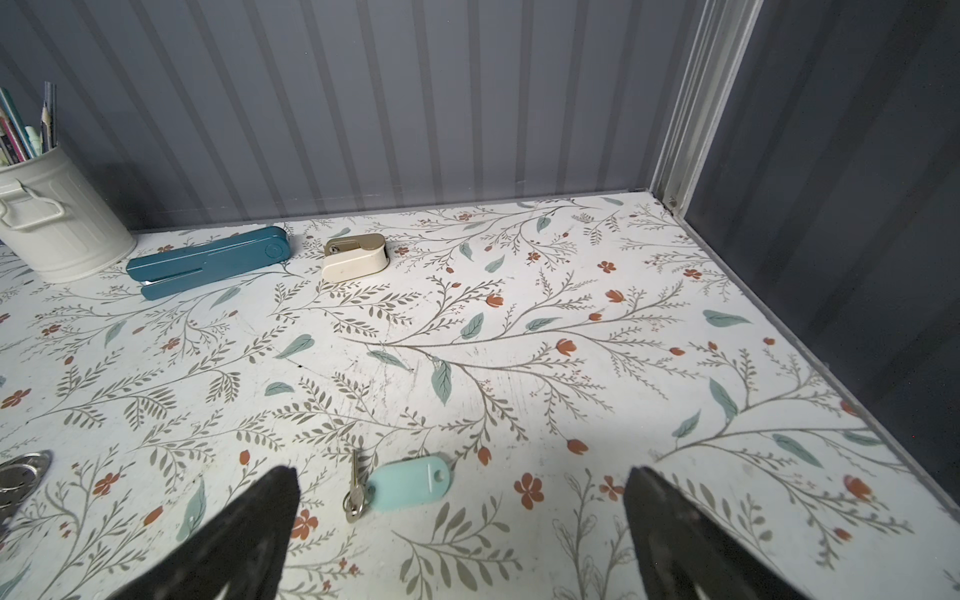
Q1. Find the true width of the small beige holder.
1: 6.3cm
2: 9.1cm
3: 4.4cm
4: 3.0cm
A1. 3

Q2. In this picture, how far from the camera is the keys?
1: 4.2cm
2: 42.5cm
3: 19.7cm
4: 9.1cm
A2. 3

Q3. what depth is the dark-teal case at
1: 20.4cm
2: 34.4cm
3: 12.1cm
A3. 2

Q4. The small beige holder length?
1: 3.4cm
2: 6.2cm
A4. 2

